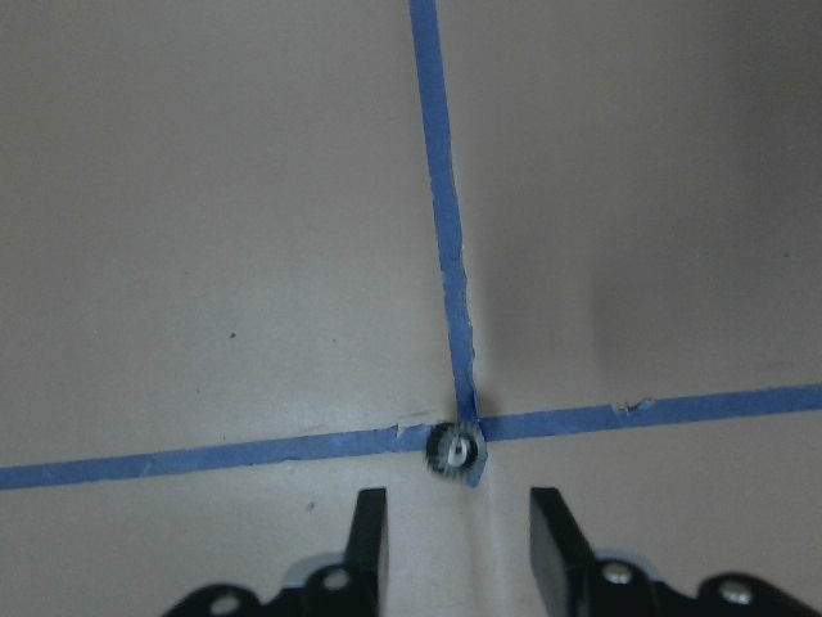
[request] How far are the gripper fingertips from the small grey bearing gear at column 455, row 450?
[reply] 8.0 centimetres
